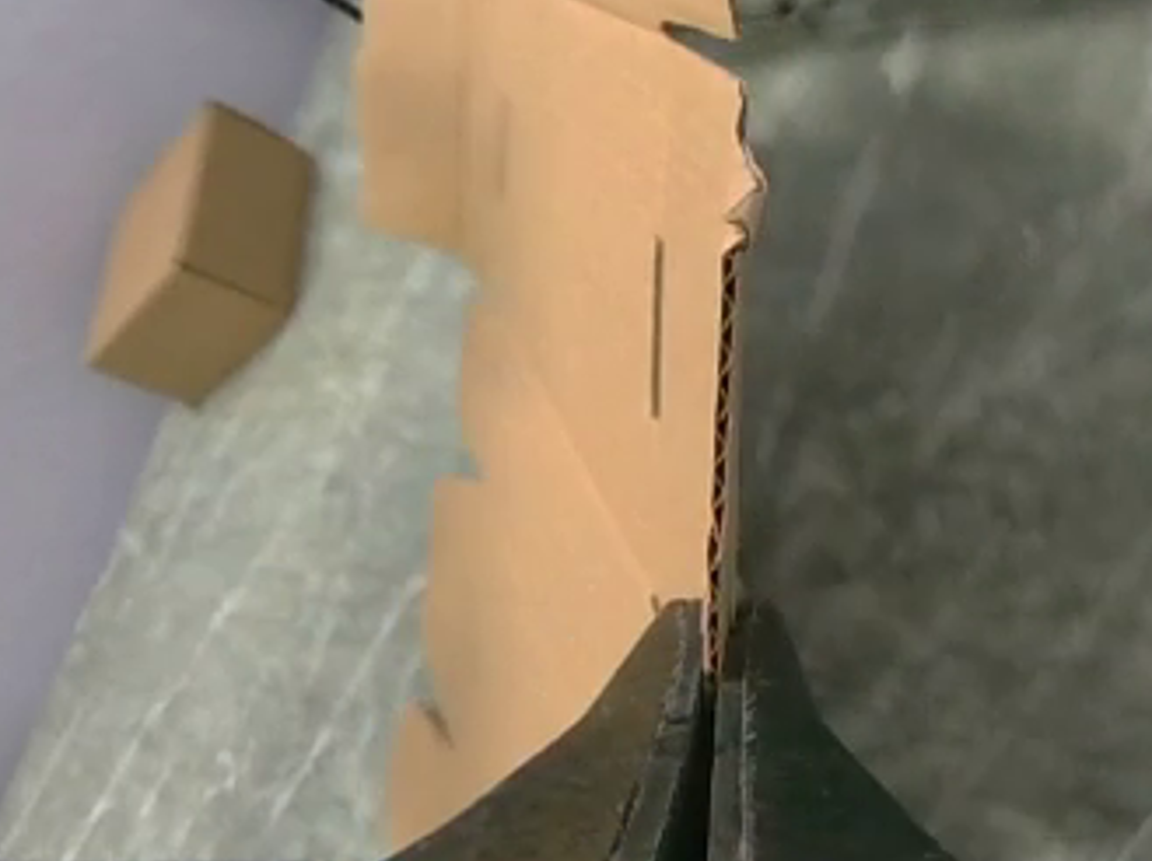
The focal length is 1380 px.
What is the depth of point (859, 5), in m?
0.431
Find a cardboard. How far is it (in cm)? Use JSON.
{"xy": [208, 243], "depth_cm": 66.1}
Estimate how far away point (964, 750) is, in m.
0.303
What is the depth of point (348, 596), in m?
0.536
